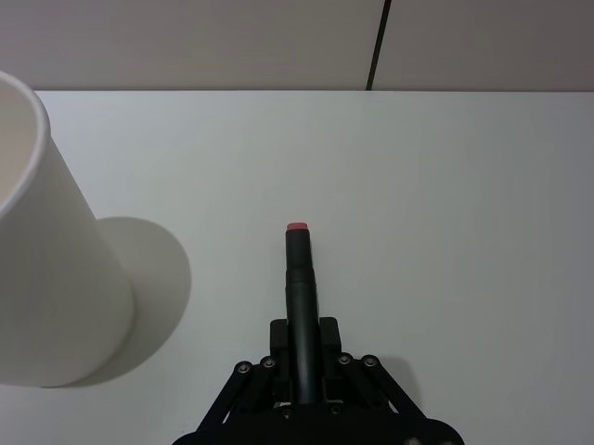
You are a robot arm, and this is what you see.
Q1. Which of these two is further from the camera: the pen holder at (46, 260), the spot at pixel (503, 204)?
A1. The spot at pixel (503, 204)

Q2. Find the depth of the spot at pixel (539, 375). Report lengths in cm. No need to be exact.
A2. Around 17 cm

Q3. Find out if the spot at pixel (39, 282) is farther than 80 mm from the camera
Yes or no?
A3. Yes

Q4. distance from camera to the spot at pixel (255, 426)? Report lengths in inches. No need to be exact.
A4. Around 4 in

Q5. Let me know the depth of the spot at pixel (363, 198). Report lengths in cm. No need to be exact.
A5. Around 22 cm

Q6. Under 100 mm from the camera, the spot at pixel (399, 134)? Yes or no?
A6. No

